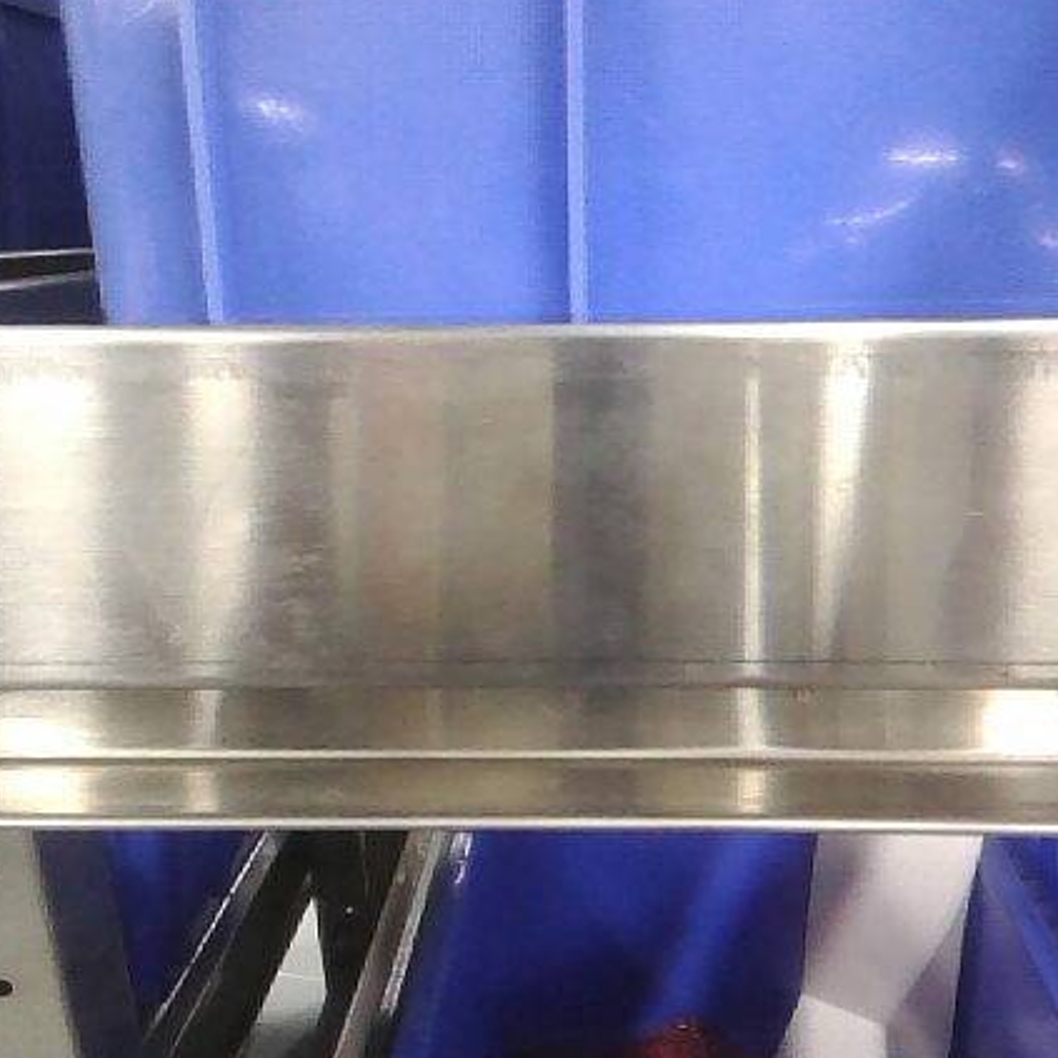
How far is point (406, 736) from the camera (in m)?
0.275
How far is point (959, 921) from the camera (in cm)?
78.4
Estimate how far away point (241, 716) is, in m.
0.274
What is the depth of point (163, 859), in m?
0.905
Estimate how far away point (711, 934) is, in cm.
85.6
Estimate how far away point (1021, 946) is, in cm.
69.2
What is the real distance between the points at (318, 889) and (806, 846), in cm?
57.9
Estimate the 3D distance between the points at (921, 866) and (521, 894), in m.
0.272
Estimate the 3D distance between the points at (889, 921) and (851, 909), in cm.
2.6
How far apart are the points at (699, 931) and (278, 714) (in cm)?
64.5
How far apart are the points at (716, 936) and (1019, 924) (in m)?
0.221
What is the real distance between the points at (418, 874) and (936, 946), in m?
0.463
